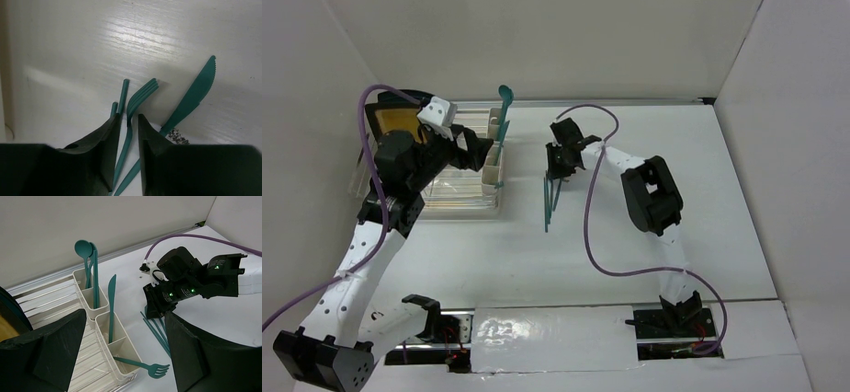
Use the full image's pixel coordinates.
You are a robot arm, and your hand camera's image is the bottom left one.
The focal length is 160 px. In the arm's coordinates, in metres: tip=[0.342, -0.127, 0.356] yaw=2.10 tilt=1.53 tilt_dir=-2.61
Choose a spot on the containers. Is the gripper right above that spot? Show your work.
Containers: pixel (107, 331)
Where the gripper would land: (122, 379)
Offset right in the picture ≈ -0.039 m
Offset up in the picture ≈ 0.083 m
Picture right, in the arm's axes = (cos(yaw), sin(yaw)) = (cos(2.10), sin(2.10)) = (-0.505, 0.863)
Picture up, in the arm's axes = (-sin(yaw), cos(yaw)) = (-0.863, -0.505)
Move = offset right × picture right + offset up × picture up = -0.039 × (-0.505, 0.863) + 0.083 × (-0.863, -0.505) = (-0.052, -0.076) m
Target = tip + move = (0.342, -0.127) + (-0.052, -0.076) = (0.290, -0.203) m
Distance to move = √((-0.052)² + (-0.076)²) = 0.092 m
Lined up (within 0.02 m)? 0.092 ≥ 0.02, so no
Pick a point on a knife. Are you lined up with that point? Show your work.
Knife: pixel (111, 298)
Where the gripper would land: (122, 379)
Offset right in the picture ≈ -0.028 m
Offset up in the picture ≈ 0.111 m
Picture right, in the arm's axes = (cos(yaw), sin(yaw)) = (cos(2.10), sin(2.10)) = (-0.505, 0.863)
Picture up, in the arm's axes = (-sin(yaw), cos(yaw)) = (-0.863, -0.505)
Move = offset right × picture right + offset up × picture up = -0.028 × (-0.505, 0.863) + 0.111 × (-0.863, -0.505) = (-0.082, -0.080) m
Target = tip + move = (0.342, -0.127) + (-0.082, -0.080) = (0.260, -0.207) m
Distance to move = √((-0.082)² + (-0.080)²) = 0.115 m
Lined up (within 0.02 m)? 0.115 ≥ 0.02, so no
